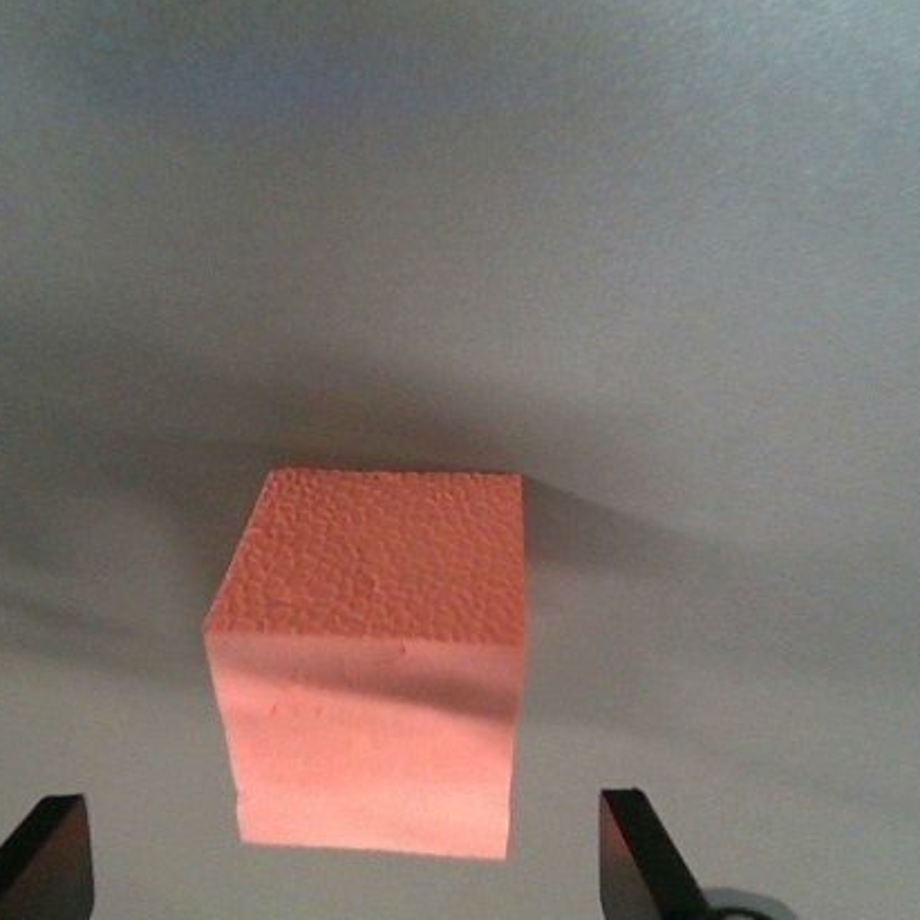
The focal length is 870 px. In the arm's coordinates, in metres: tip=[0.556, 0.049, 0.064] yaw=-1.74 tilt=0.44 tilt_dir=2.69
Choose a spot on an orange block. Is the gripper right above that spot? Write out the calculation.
Orange block: at (365, 630)
Where the gripper would land: (357, 758)
Error right in the image ≈ 0.002 m
Error up in the image ≈ 0.031 m
Image right, in the arm's axes = (cos(yaw), sin(yaw)) = (cos(-1.74), sin(-1.74)) = (-0.168, -0.986)
Image up, in the arm's axes = (-sin(yaw), cos(yaw)) = (0.986, -0.168)
Move = error right · image right + error up · image up = 0.002 · (-0.168, -0.986) + 0.031 · (0.986, -0.168) = (0.030, -0.007) m
Goal = tip + move = (0.556, 0.049) + (0.030, -0.007) = (0.586, 0.042) m
Length of the move = √(0.030² + (-0.007)²) = 0.031 m
Lined up (within 0.02 m)? 0.031 ≥ 0.02, so no
